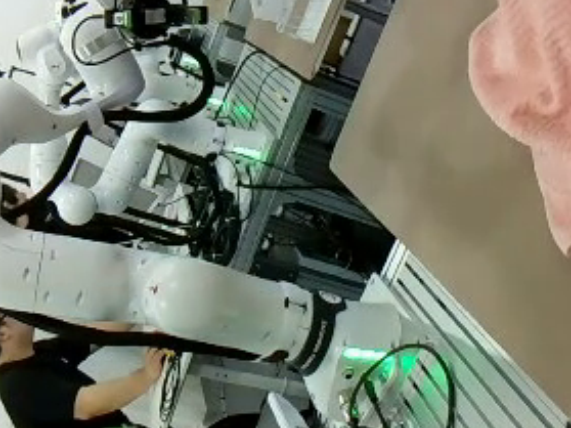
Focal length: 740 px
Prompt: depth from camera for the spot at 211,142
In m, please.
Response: 2.52

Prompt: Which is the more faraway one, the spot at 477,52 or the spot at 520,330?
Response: spot at 477,52

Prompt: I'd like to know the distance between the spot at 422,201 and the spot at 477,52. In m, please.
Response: 0.19

